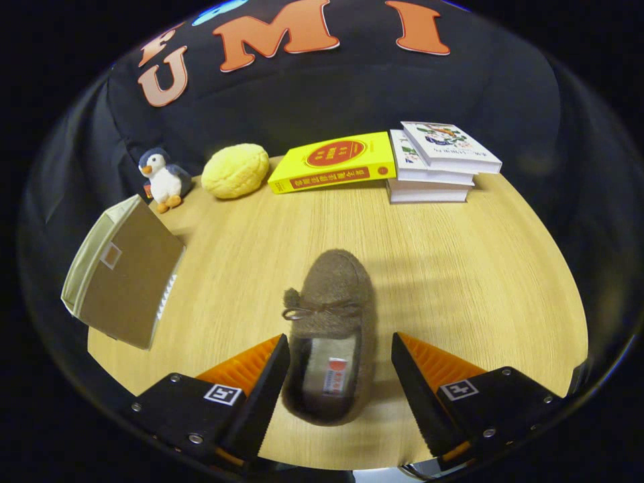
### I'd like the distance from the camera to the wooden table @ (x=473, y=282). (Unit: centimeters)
approximately 23.9 centimeters

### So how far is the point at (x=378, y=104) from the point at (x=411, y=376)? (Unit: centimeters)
approximately 66.3 centimeters

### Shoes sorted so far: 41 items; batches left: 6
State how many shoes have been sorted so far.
41 items

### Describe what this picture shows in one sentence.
A two-fingered gripper is positioned around a brown slip-on shoe on a wooden table, with various objects near the back and sides and a dark cloth with cut-out letters behind.

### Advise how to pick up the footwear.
Close the fingers gently on both sides of the shoe so the soft material isn't crushed.

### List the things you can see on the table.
Shoe, penguin toy, yellow lumpy object, yellow box-like item, white books, tan box-like object

